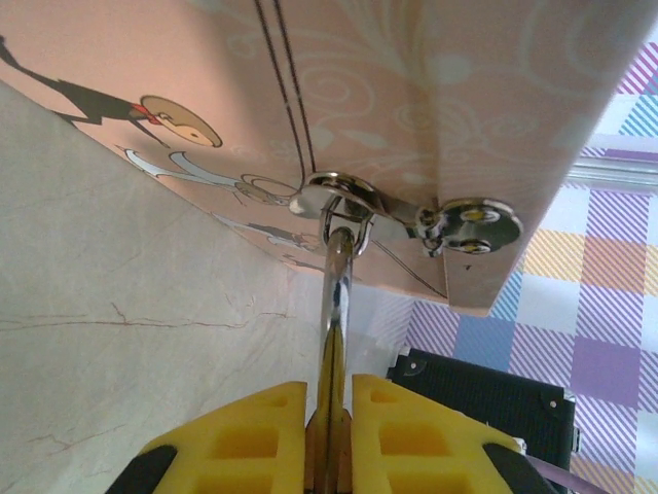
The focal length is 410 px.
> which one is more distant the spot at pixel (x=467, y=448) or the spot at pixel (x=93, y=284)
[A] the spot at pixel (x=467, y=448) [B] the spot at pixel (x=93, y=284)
B
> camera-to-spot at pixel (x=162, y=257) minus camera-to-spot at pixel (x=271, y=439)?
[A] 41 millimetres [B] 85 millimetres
A
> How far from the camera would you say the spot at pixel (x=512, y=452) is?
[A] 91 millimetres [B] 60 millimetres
B
